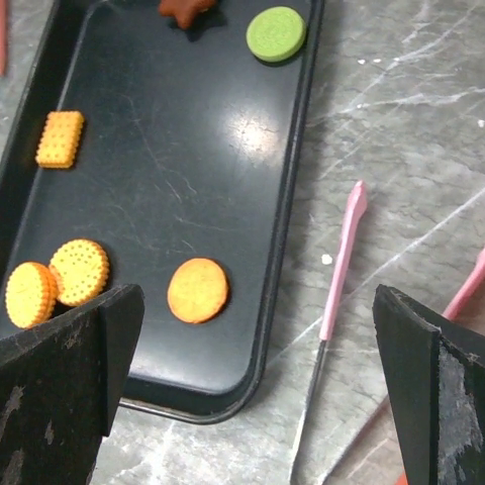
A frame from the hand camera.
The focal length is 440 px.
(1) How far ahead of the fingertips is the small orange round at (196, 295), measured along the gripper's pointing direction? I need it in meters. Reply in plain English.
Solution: 0.077 m or so.
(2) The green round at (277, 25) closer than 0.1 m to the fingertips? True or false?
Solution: False.
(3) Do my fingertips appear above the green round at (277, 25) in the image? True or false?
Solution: False.
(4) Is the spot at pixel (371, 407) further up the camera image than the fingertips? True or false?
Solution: False.
